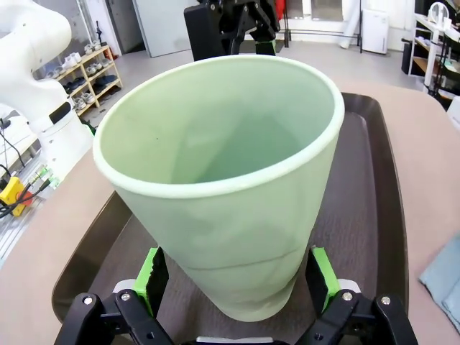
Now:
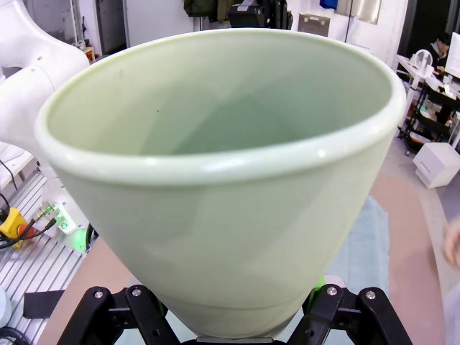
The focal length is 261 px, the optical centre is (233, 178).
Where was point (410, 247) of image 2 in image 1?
[438, 153]
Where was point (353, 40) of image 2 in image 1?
[369, 5]
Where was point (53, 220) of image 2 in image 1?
[47, 181]
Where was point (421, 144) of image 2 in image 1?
[450, 100]
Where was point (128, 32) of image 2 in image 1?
[143, 28]
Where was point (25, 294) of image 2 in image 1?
hidden
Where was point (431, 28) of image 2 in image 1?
out of view
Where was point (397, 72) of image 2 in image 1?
[416, 30]
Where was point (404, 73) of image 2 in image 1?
[423, 30]
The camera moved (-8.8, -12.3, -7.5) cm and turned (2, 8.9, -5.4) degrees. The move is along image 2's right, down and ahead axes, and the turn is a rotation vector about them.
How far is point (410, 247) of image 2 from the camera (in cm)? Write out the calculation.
Same point in image 1: (438, 153)
Lens distortion: too large to triangulate
Depth by eye ≈ 37.9 cm
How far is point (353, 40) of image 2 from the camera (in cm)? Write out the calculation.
Same point in image 1: (369, 5)
Lens distortion: too large to triangulate
Depth by eye ≈ 291.1 cm
